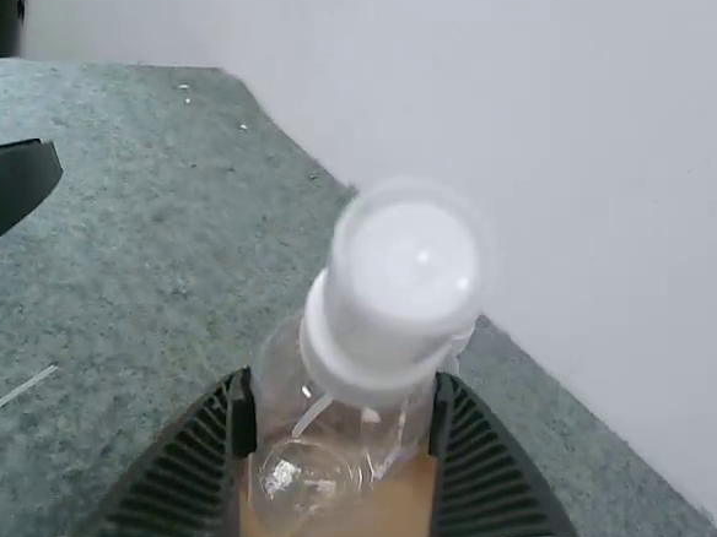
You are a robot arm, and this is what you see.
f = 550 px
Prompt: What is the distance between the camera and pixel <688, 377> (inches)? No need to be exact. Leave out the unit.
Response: 17

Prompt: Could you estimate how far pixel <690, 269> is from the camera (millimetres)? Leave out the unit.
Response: 406

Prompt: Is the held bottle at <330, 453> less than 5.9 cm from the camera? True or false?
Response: false

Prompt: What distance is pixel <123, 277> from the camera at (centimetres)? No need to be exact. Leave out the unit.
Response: 38

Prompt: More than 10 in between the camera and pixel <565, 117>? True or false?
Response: true

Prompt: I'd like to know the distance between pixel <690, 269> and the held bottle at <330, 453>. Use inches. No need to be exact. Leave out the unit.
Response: 15

